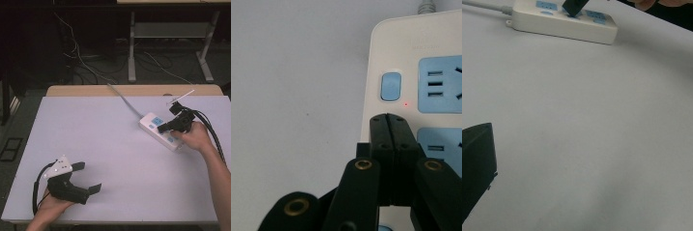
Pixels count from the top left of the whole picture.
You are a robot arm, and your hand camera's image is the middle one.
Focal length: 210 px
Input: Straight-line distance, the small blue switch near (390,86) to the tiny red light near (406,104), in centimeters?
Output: 1.5 cm
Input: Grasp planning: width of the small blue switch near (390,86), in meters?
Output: 0.011 m
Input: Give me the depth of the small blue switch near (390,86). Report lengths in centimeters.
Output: 12.2 cm
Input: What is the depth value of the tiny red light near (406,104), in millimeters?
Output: 116 mm
